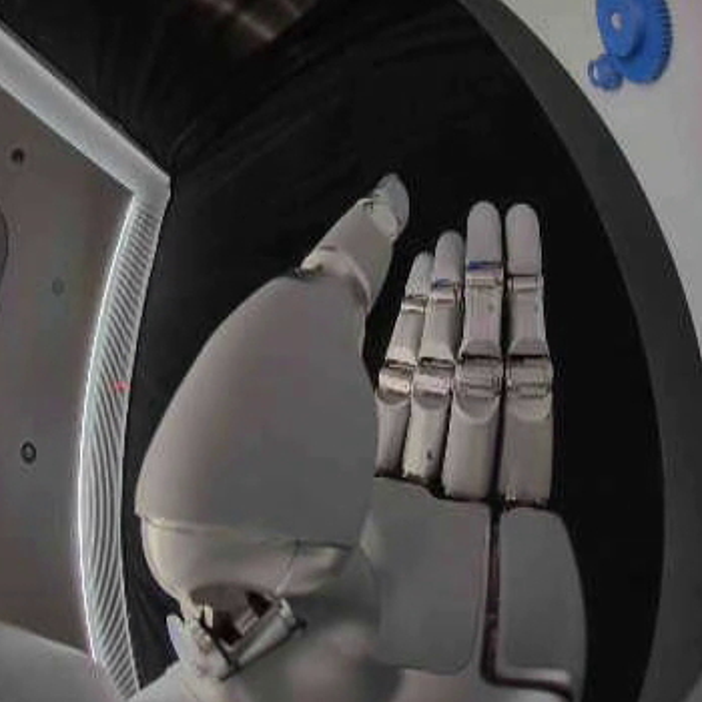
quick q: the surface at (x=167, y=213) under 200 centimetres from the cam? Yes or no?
yes
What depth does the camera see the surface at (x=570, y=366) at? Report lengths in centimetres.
Roughly 40.4 centimetres.
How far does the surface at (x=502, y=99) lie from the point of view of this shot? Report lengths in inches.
The surface at (x=502, y=99) sits about 21.4 inches away.
